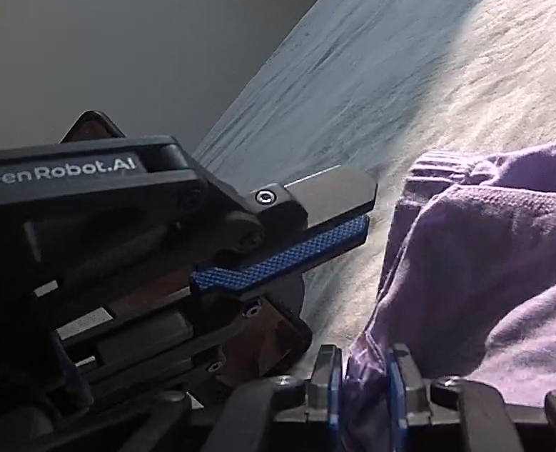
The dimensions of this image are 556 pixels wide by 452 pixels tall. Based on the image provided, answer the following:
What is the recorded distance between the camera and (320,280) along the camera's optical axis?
0.283 meters

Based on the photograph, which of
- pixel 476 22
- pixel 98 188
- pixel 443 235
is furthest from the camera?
pixel 476 22

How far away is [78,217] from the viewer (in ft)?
0.343

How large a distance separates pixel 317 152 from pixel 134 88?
1.332 meters

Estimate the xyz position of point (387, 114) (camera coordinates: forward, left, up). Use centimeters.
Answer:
(35.9, -7.5, 7.8)

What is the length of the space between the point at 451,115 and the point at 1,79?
1.483m

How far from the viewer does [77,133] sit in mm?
256

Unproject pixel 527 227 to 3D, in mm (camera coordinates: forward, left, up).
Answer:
(131, -67, 0)

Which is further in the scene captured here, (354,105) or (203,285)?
(354,105)

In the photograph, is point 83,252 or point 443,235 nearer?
point 83,252

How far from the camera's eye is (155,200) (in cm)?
11.1

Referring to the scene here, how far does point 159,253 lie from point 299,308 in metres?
0.169

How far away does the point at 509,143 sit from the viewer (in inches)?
8.56

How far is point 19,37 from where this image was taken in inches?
56.02

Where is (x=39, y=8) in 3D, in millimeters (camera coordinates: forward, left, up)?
(1469, 778, 679)

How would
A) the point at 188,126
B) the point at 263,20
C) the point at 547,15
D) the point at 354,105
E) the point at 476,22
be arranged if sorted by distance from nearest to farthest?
the point at 547,15, the point at 476,22, the point at 354,105, the point at 188,126, the point at 263,20

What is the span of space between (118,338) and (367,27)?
22.54 inches

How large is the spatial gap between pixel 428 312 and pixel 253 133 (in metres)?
0.605

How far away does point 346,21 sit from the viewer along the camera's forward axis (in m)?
0.796

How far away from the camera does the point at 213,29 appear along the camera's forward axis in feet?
5.935

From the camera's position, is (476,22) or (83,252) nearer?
(83,252)

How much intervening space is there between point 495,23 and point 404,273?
25.8cm

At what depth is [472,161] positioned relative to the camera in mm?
173
